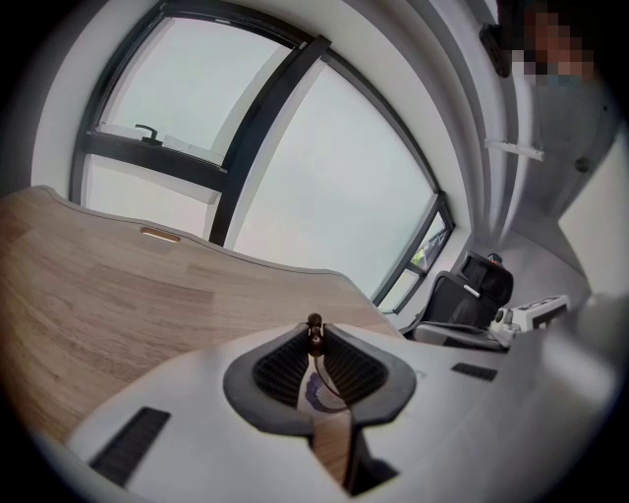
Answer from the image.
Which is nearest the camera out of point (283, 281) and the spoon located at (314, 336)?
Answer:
the spoon located at (314, 336)
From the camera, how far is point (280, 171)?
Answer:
27.4 inches
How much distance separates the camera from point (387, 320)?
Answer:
17.5 inches
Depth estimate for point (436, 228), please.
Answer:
68.0 inches
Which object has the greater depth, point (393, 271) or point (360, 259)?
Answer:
point (393, 271)
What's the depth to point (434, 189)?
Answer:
47.3 inches
